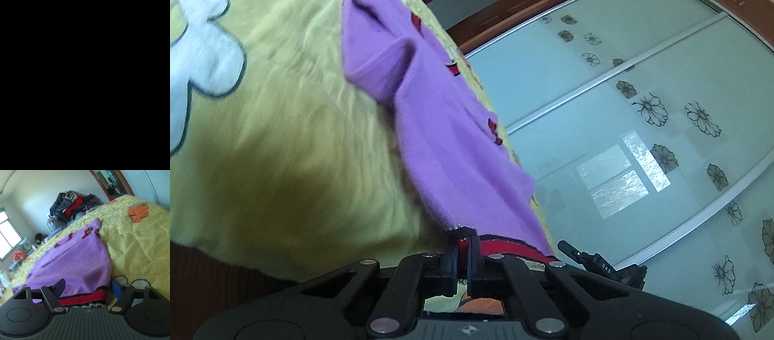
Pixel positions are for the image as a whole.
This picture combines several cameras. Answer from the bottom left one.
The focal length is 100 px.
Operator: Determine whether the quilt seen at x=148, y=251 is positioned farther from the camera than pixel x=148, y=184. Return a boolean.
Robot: False
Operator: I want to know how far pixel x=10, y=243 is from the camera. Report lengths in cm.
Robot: 229.5 cm.
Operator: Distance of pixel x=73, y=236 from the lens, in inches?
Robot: 19.6 in.
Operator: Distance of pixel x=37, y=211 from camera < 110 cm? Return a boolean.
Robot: False
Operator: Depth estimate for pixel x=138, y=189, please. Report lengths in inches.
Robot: 35.1 in.
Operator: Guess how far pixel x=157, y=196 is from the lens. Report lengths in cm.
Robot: 51.0 cm.
